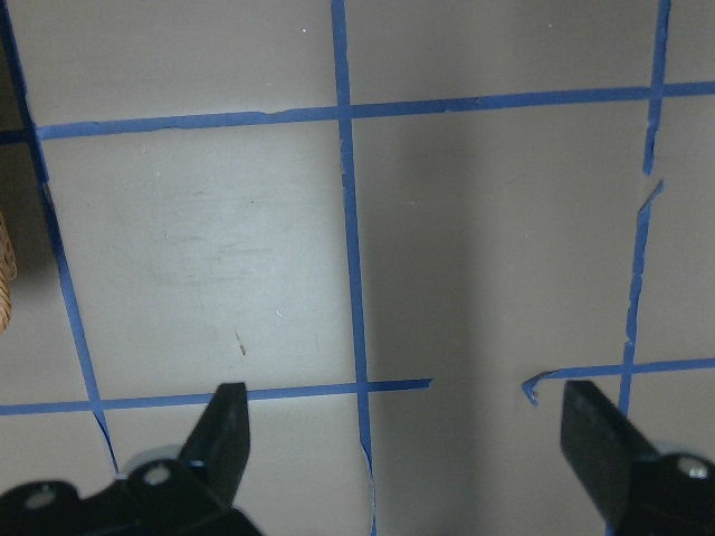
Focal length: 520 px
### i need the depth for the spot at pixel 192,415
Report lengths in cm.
48.0

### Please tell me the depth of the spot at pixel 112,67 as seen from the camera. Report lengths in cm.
38.7

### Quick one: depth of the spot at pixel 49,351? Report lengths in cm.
45.6

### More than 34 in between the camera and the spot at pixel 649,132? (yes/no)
No.

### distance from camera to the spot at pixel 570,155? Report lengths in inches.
16.3

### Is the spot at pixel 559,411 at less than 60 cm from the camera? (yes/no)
Yes.

